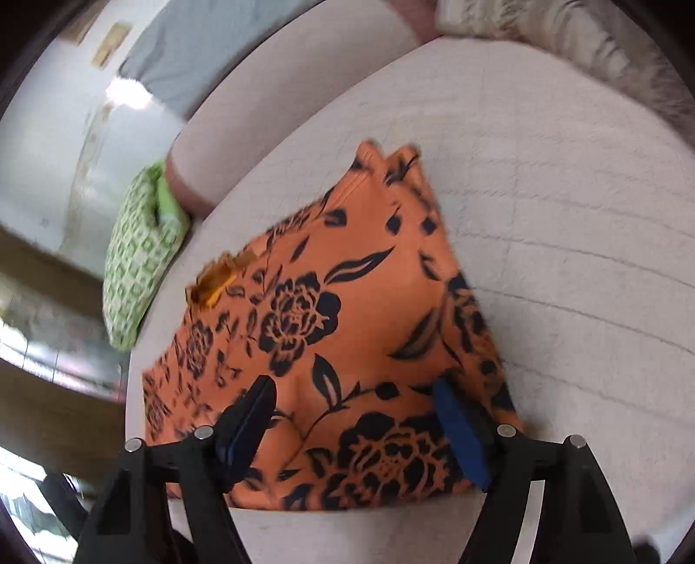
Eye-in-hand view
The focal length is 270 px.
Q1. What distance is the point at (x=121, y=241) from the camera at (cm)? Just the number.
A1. 50.2

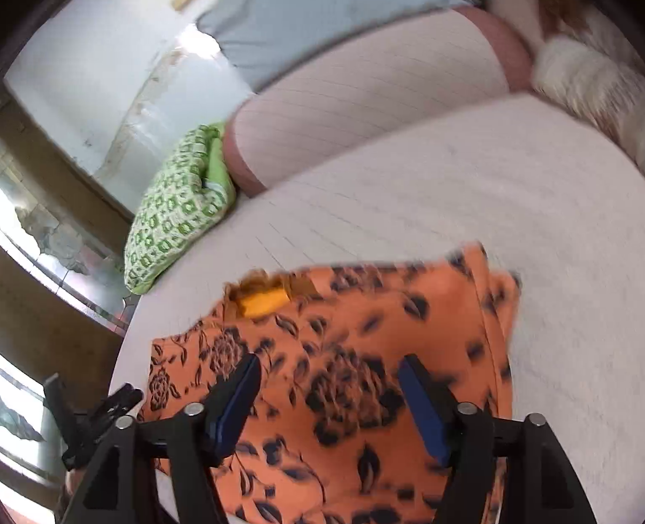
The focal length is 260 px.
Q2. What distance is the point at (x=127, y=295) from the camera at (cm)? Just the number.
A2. 106.6

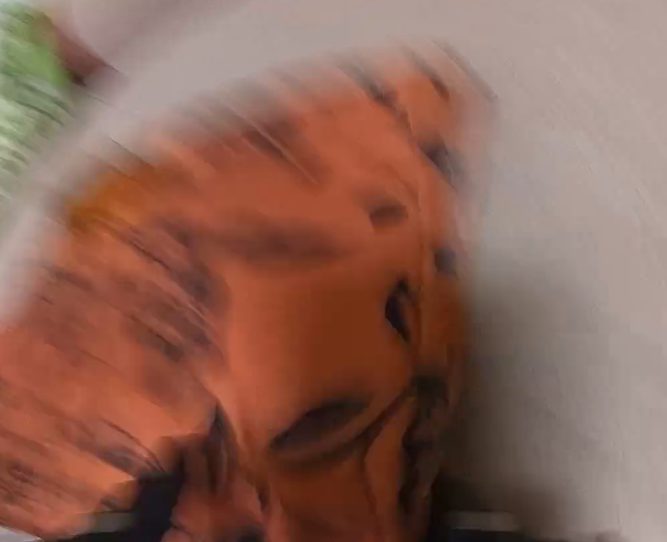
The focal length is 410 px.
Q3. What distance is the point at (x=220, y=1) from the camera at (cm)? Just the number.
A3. 39.9

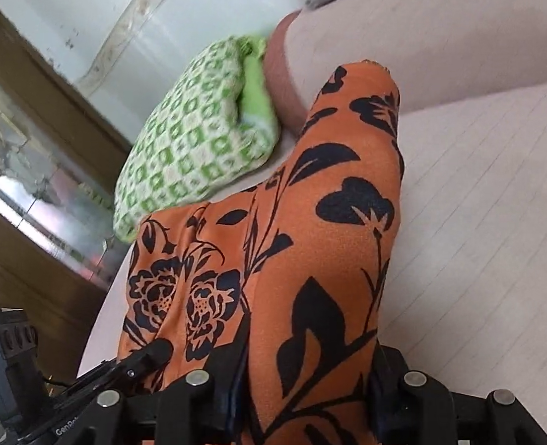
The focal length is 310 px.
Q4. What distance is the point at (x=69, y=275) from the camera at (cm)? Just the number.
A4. 103.4

